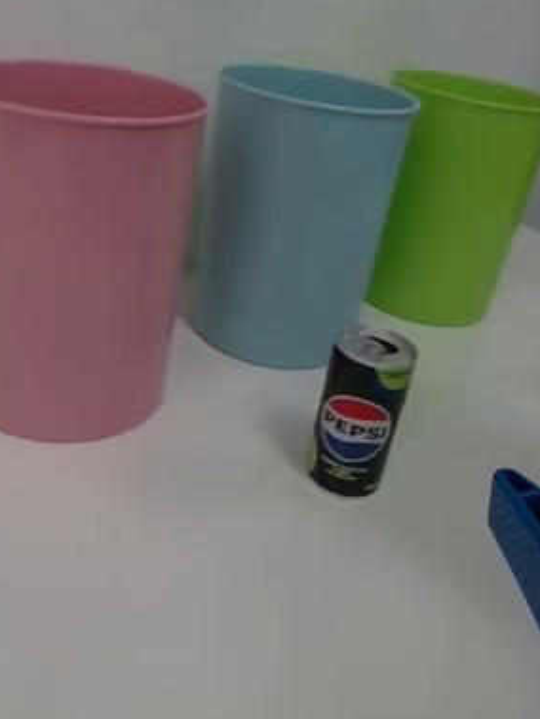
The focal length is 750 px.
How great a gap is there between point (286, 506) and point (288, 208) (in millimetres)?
208

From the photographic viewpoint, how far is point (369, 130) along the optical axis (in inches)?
19.95

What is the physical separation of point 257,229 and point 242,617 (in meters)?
0.27

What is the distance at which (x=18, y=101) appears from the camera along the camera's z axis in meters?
0.48

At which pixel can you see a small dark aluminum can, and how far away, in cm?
(362, 411), 45.7 cm

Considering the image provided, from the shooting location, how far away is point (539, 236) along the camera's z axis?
100.4 cm

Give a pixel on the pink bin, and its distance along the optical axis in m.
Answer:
(71, 246), 0.404 m

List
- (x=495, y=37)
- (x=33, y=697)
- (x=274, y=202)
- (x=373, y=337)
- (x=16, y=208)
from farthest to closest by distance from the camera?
(x=495, y=37) > (x=274, y=202) > (x=373, y=337) > (x=16, y=208) > (x=33, y=697)

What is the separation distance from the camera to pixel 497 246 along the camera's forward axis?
70.1cm

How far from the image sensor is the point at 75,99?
506 mm

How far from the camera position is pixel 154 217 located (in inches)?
16.73

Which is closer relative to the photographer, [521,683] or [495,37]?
[521,683]

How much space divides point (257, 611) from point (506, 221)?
1.473ft

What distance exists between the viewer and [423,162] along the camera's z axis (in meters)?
0.66

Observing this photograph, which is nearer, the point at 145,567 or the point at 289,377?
the point at 145,567

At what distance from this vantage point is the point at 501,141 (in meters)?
0.64

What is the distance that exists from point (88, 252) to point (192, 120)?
9.6 centimetres

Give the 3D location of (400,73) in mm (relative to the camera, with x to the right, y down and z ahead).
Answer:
(129, -283, 723)

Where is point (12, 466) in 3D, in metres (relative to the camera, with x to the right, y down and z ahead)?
(-0.155, 0.064, 0.446)

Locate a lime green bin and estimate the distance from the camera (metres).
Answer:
(453, 193), 0.661 metres

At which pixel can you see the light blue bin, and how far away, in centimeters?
[293,212], 53.3 centimeters
